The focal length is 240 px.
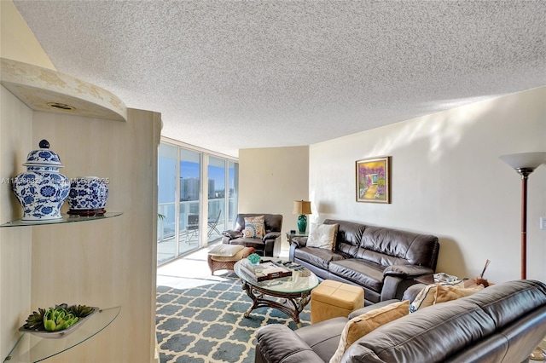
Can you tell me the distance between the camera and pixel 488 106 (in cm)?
273

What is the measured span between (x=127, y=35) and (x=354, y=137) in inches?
153

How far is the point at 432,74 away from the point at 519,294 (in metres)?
1.74

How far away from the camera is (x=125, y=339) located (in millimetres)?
1356

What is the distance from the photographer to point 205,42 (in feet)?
5.41

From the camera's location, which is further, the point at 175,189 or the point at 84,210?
the point at 175,189

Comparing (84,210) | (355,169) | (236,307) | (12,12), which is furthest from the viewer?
(355,169)

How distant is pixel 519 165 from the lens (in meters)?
2.24

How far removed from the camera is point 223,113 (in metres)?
3.30

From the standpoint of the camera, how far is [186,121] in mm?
3652

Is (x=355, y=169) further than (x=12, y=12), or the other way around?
(x=355, y=169)

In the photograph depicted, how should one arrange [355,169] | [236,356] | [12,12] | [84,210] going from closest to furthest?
[84,210], [12,12], [236,356], [355,169]

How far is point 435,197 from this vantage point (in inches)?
128

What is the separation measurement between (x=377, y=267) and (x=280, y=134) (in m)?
2.75

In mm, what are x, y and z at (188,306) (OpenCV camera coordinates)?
(-1063, 1580, 3062)

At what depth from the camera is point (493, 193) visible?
2693 mm

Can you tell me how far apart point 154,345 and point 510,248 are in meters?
3.40

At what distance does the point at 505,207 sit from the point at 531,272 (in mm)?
654

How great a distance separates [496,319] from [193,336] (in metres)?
2.44

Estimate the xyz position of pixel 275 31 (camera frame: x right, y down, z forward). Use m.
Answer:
(0.01, -0.95, 1.53)

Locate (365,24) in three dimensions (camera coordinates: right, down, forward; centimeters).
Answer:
(56, -95, 146)

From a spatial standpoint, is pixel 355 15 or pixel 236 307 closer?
pixel 355 15

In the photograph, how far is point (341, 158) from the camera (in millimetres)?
4824
